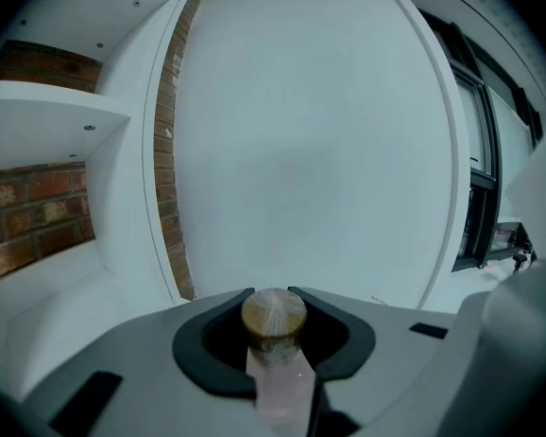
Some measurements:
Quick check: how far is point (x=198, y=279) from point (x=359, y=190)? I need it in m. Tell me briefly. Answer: A string stretched from point (x=198, y=279) to point (x=359, y=190) would measure 0.686 m.
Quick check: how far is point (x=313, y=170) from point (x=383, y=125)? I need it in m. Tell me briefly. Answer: A string stretched from point (x=313, y=170) to point (x=383, y=125) would measure 0.256 m.
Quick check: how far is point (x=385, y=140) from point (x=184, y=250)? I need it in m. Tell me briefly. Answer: A string stretched from point (x=385, y=140) to point (x=184, y=250) would measure 0.803 m.
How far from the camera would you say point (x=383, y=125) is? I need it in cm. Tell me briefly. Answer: Seen from the camera, point (x=383, y=125) lies at a depth of 30.8 cm.
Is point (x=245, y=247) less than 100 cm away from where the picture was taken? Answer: Yes.
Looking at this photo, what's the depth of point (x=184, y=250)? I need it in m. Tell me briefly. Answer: Seen from the camera, point (x=184, y=250) lies at a depth of 0.527 m.
